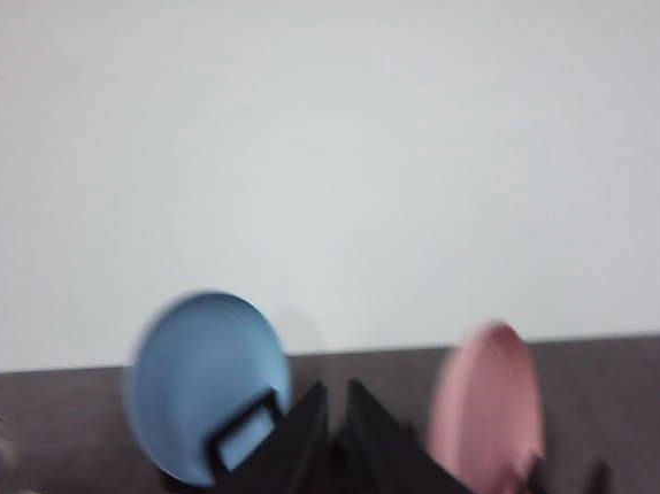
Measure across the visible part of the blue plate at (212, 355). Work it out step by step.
True span: about 19.3 cm
Edges: (142, 445), (266, 320)
Span in the image = sqrt((266 - 142)^2 + (445 - 320)^2) = 176 px
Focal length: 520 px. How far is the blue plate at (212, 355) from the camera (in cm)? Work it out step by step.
Distance from the camera = focal length * true span / span in the image = 520 * 19.3 / 176 = 57.0 cm
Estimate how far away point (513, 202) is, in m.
0.720
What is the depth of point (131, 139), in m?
0.736
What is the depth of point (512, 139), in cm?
69.5
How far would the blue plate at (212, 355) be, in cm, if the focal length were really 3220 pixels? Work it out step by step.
Distance from the camera = focal length * true span / span in the image = 3220 * 19.3 / 176 = 353.1 cm
